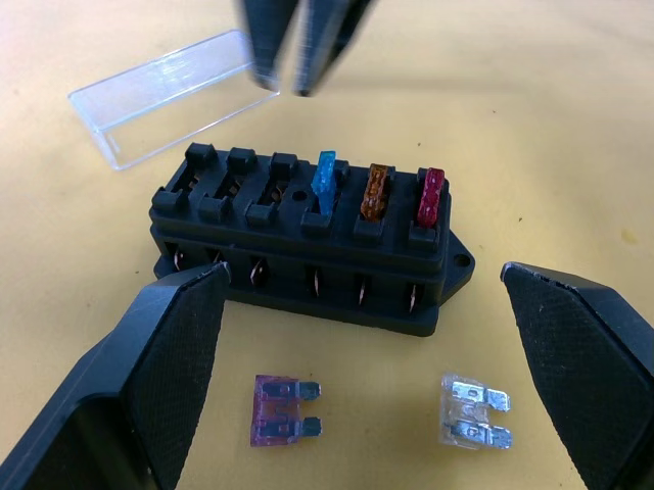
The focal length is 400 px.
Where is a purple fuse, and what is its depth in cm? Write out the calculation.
Pixel: (281, 424)
Edge pixels: (286, 378), (286, 444)
Apparent span = 444 - 378 = 66 px
Actual span ~ 1.8 cm
Distance from the camera = focal length * actual span / apparent span = 400 * 1.8 / 66 = 10.9 cm
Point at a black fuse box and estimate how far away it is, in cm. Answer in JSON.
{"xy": [306, 245], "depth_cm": 12.5}
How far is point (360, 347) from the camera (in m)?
0.135
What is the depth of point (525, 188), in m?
0.172
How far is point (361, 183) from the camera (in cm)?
13.9
